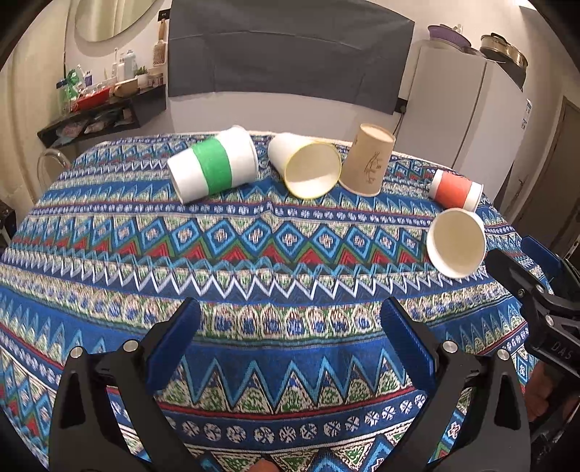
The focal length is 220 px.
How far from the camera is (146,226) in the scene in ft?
0.659

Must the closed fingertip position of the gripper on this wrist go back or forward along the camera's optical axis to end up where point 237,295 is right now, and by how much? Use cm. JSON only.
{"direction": "forward", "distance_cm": 3.4}

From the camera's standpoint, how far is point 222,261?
185mm

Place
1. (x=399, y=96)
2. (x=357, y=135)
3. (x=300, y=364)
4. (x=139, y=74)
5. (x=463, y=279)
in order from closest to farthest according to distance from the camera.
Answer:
(x=300, y=364), (x=463, y=279), (x=357, y=135), (x=139, y=74), (x=399, y=96)

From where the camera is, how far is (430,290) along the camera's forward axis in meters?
0.189

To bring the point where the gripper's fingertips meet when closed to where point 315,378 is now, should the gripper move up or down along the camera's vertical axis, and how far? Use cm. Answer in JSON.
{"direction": "down", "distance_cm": 5.9}

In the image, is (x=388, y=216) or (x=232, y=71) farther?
(x=232, y=71)

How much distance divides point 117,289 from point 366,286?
0.715 feet

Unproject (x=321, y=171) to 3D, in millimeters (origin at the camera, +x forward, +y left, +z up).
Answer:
(268, -40, 81)

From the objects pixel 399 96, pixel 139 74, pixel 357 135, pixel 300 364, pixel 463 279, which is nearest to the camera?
pixel 300 364

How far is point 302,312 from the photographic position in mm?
161

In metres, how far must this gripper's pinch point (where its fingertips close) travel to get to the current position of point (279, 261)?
0.066

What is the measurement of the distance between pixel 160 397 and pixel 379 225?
0.274 metres

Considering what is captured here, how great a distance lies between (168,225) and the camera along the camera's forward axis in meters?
0.206

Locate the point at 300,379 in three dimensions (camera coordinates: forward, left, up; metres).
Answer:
(0.125, -0.007, -0.093)

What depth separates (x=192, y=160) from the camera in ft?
0.670

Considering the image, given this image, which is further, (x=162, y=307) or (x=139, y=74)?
(x=139, y=74)

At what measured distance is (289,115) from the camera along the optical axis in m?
0.971

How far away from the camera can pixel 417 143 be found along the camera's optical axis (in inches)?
37.14

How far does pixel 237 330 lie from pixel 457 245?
23.5 cm

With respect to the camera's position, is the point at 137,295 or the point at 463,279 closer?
the point at 137,295

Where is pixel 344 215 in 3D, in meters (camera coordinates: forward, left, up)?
(0.258, -0.065, 0.025)

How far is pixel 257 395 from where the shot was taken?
0.369ft

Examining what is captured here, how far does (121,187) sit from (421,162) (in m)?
0.614

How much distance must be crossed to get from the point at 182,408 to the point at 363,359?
12.9cm

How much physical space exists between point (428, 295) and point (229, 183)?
243 millimetres

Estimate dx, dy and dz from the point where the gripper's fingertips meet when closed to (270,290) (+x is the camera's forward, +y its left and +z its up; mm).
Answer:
(42, 14, -8)
